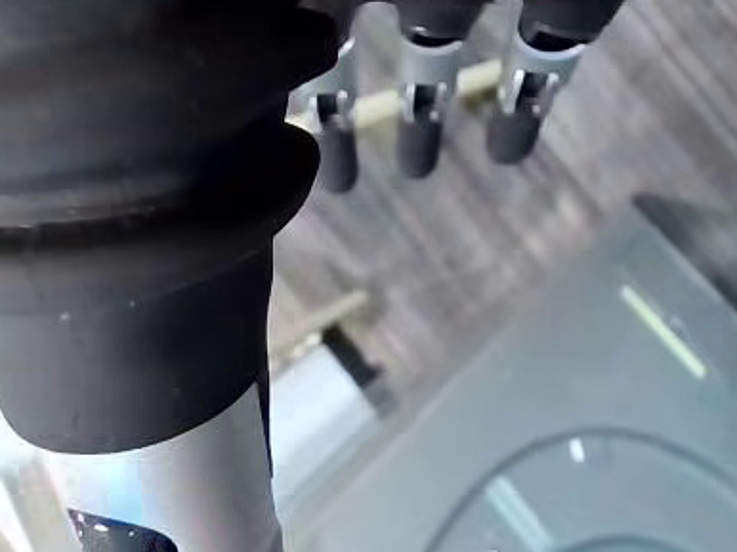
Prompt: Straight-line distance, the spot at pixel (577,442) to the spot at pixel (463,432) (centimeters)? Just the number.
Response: 9.2

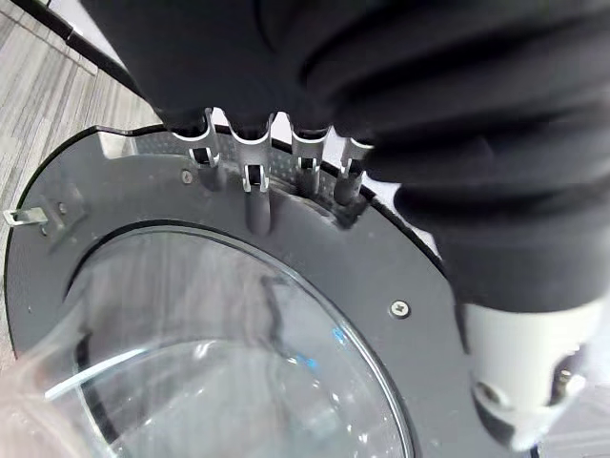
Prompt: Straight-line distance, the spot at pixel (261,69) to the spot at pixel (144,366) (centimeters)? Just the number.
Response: 21.6

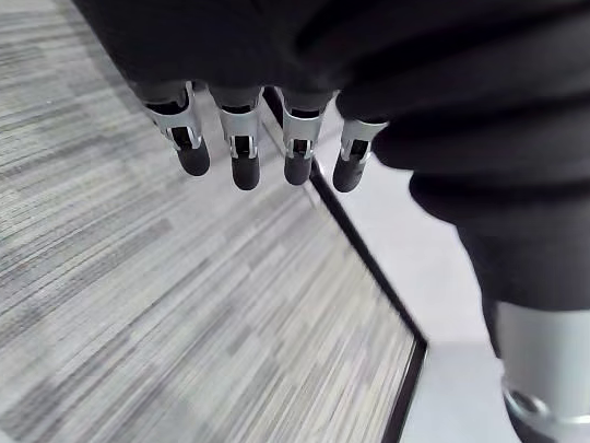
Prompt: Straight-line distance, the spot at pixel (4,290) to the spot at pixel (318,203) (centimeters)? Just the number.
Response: 71.8

